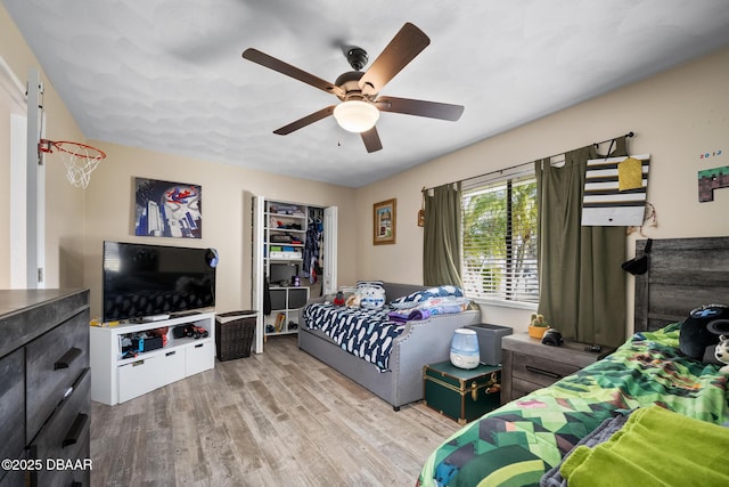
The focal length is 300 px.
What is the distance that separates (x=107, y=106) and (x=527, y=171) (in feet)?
12.2

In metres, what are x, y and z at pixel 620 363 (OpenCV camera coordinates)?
(1.16, 0.54, 1.38)

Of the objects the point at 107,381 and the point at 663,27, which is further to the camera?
the point at 107,381

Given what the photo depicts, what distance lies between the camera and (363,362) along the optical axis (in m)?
2.84

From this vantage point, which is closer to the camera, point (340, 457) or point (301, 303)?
point (340, 457)

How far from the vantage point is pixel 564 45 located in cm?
178

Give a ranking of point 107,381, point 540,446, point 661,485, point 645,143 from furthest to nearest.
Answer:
point 107,381 → point 645,143 → point 540,446 → point 661,485

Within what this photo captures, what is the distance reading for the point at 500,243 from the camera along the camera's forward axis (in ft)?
9.96

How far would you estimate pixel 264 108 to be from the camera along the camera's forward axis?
257 cm

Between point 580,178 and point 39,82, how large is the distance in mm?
3354

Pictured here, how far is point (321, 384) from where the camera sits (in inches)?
115

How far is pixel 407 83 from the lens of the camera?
7.15 ft

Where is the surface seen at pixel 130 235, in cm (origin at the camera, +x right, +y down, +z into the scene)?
(-270, -9, 352)

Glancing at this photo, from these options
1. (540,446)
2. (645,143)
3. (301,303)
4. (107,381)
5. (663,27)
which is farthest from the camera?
(301,303)

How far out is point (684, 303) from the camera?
1881 millimetres

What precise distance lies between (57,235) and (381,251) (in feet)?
11.6

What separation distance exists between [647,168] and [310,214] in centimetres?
414

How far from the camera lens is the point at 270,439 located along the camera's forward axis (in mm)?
2051

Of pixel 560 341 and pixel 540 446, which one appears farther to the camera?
pixel 560 341

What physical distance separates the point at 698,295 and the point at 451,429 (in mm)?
1748

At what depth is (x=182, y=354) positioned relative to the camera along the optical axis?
10.1 feet

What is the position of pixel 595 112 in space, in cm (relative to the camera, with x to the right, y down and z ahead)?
(178, -101, 235)

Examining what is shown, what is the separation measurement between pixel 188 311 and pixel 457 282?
123 inches
